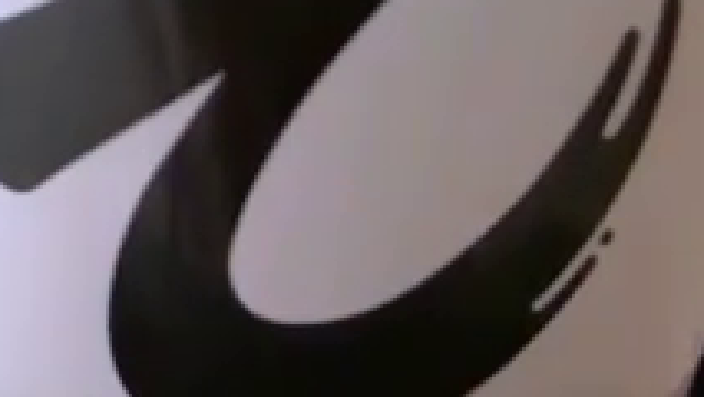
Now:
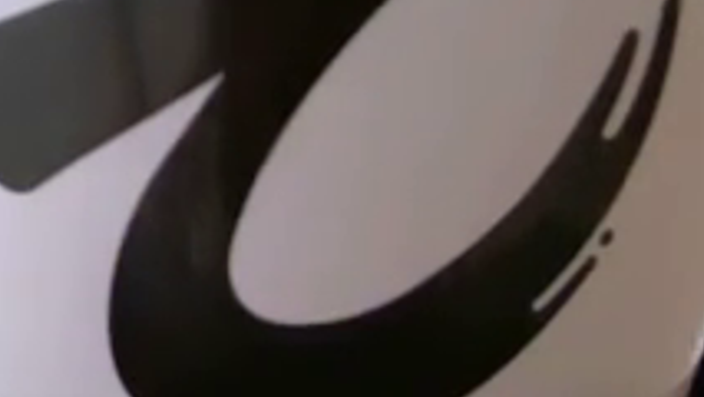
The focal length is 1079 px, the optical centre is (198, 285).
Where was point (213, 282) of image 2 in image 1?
on the gripper
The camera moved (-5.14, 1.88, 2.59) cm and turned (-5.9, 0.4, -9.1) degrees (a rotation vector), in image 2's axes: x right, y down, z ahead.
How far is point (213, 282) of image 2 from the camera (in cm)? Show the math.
Same point in image 1: it moves with the camera, so can't triangulate
Depth ≈ 6.6 cm
